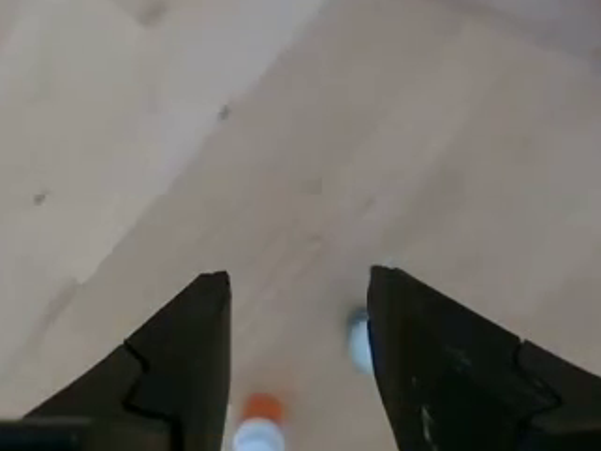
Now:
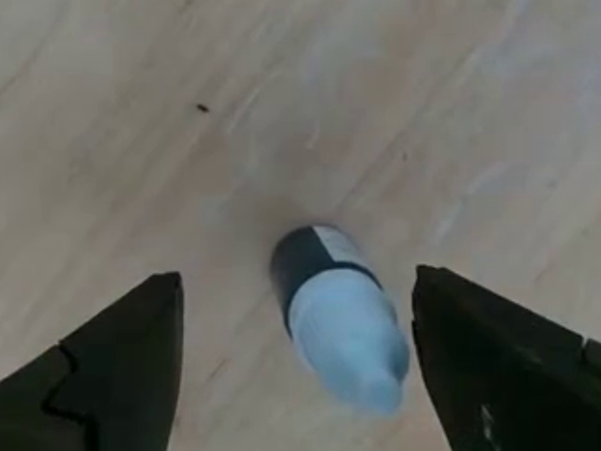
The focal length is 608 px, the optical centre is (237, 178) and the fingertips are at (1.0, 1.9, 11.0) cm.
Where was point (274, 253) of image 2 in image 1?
[347, 315]
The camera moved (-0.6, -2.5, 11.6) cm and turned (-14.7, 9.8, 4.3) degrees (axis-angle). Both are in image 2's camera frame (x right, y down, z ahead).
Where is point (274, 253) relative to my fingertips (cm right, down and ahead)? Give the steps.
In image 1: (347, 315)
Lens distortion: small
Corrected for the turn = (347, 315) rotated by (14.7, -9.8, -4.3) degrees = (244, 151)
Shift in y = 151 − 253 = -102 px
Pixels from centre = 151 − 178 = -27 px
Depth = (focal length × move down − pixels from centre × move ahead) ÷ shift = (608 × (-2.5) − (-27) × 11.6) ÷ (-102) = (-1520 − (-313.2)) ÷ (-102) = -1206.8 ÷ (-102) = 11.8 cm
Right of the camera = (x − centre x) × depth ÷ focal length = (274 − 237) × 11.8 ÷ 608 = 0.7 cm
Down from the camera = (y − centre y) × depth ÷ focal length = (253 − 178) × 11.8 ÷ 608 = 1.5 cm
From the fingertips = (right, down, depth) − fingertips = (0.7, 1.5, 11.8) − (1.0, 1.9, 11.0) = (-0.3, -0.4, 0.8) cm
Would closing now pinch that exact spot? maybe
